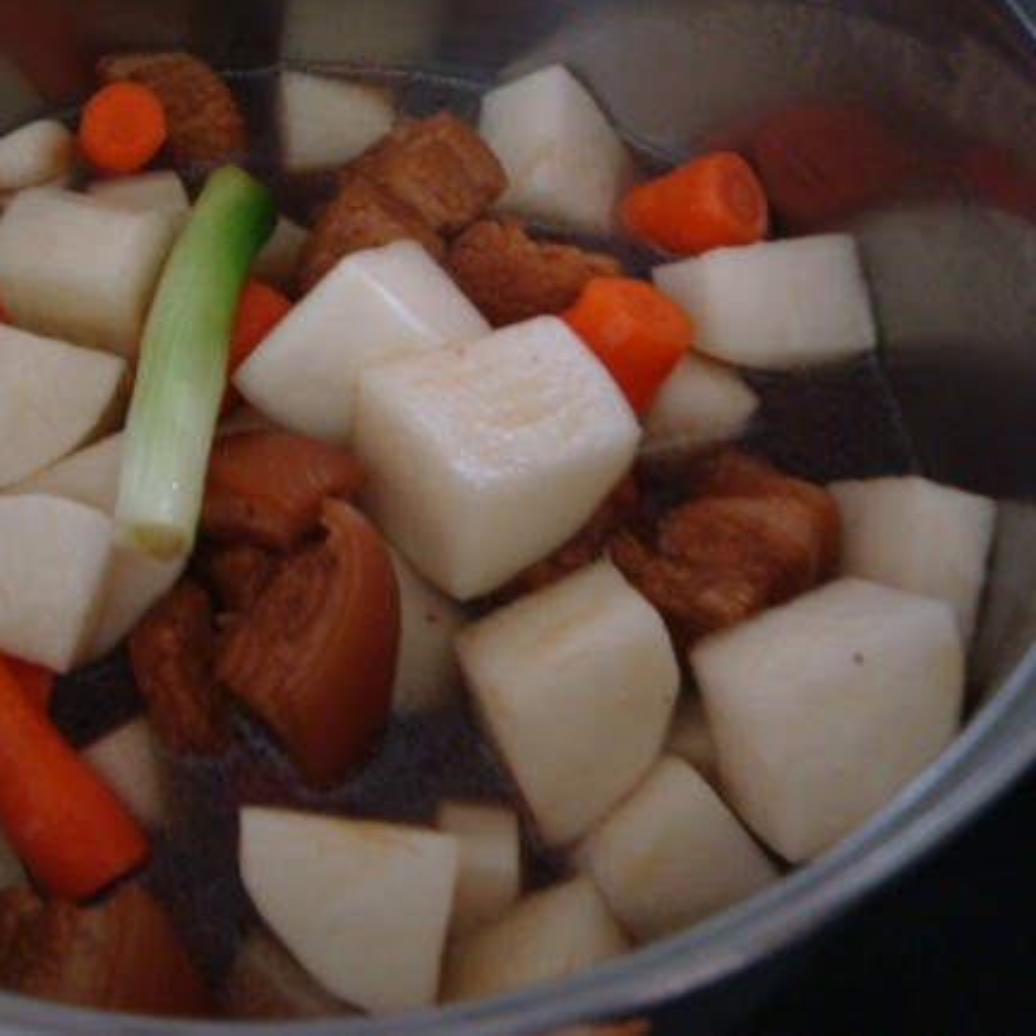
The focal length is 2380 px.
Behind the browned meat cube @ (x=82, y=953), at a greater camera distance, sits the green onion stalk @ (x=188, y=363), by 0.06 m.
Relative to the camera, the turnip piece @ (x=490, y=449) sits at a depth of 0.40 m.
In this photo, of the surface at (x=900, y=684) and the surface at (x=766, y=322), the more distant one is the surface at (x=766, y=322).
